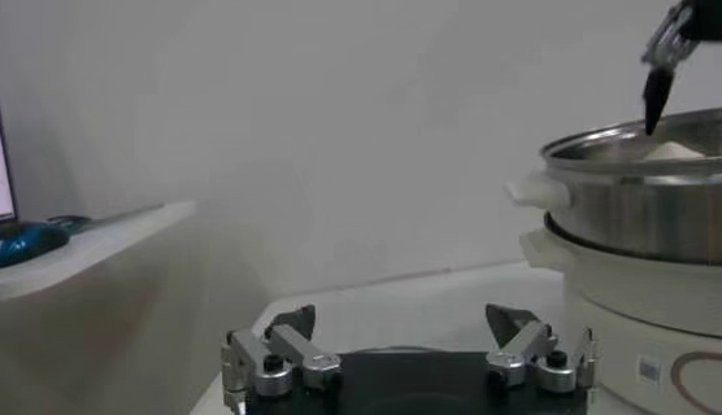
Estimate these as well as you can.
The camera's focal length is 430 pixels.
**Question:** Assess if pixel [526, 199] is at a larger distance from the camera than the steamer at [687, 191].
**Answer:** Yes.

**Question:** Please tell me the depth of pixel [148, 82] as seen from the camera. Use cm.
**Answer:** 73.6 cm.

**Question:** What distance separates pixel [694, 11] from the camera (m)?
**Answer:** 0.358 m.

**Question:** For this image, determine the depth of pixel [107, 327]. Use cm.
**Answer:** 84.1 cm.

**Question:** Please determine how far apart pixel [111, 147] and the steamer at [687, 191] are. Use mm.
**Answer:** 827 mm.

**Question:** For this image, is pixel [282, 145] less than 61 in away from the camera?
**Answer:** Yes.

